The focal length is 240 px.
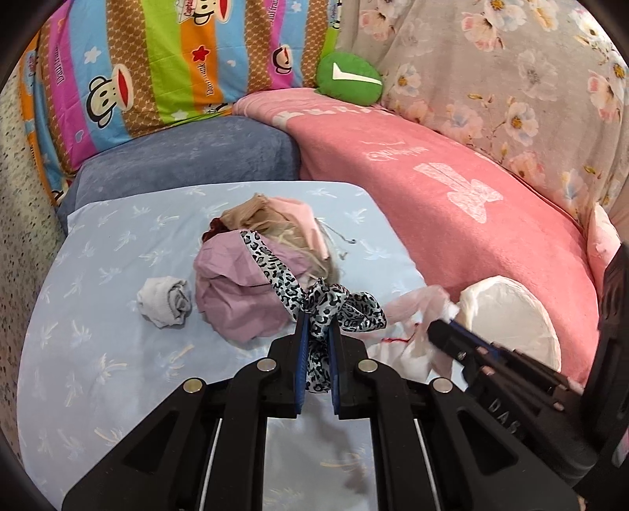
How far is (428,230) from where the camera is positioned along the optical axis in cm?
46.9

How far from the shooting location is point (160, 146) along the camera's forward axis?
0.593 metres

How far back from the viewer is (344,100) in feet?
3.352

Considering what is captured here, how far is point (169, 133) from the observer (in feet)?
2.206

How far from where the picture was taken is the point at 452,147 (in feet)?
2.486

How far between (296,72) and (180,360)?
1199mm

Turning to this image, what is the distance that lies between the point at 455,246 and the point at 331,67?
107.5 cm

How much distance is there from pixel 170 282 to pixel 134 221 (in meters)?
0.229

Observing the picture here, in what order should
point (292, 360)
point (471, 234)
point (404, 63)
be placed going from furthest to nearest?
point (404, 63), point (471, 234), point (292, 360)

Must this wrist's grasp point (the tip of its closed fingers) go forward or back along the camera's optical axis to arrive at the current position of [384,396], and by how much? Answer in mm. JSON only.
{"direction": "back", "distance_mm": 70}

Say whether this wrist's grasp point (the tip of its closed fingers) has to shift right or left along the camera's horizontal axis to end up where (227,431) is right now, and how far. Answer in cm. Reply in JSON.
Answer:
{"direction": "left", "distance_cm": 2.3}

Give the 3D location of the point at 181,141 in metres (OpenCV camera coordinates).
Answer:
(-0.453, -0.378, 0.630)

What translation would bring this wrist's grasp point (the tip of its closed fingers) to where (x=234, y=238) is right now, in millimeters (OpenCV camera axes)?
(-78, -52, 80)

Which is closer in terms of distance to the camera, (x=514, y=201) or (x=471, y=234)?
(x=471, y=234)

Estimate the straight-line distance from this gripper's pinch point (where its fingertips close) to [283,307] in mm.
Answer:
85

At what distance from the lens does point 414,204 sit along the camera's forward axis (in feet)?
1.556

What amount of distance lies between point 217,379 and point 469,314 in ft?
1.054

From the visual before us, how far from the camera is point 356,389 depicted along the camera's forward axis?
7.0 centimetres

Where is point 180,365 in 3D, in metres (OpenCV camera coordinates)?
(-0.147, 0.114, 0.205)

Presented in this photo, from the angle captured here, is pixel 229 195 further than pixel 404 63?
No

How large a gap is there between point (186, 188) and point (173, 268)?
8.54 inches

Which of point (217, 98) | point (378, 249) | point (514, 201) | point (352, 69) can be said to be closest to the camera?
point (378, 249)

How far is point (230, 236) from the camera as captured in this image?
21.0 centimetres

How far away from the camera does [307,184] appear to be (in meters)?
0.481

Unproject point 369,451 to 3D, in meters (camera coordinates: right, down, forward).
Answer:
(0.047, 0.186, 0.172)

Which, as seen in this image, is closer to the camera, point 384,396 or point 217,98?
point 384,396

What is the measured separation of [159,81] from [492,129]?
1.287 metres
